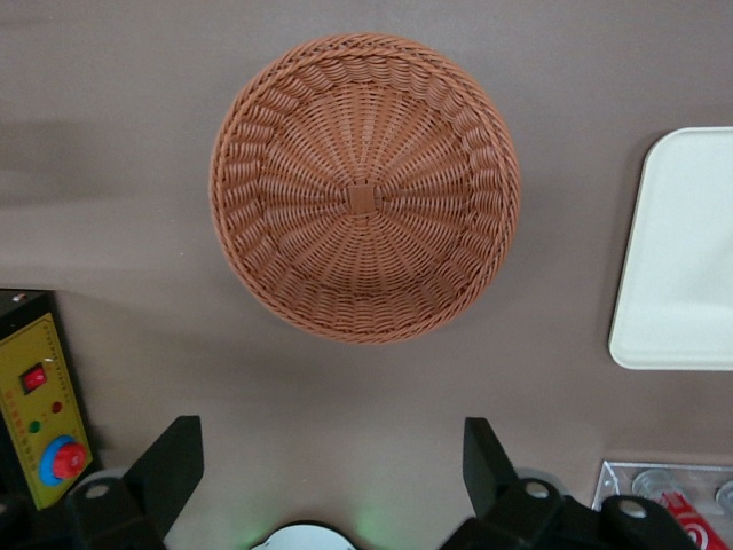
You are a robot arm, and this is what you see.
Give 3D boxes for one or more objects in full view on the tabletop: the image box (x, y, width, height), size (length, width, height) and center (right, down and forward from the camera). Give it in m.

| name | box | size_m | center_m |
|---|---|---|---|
| brown wicker basket | [211, 34, 309, 310] | [0.280, 0.278, 0.061] | [-0.003, -0.074, 0.443] |

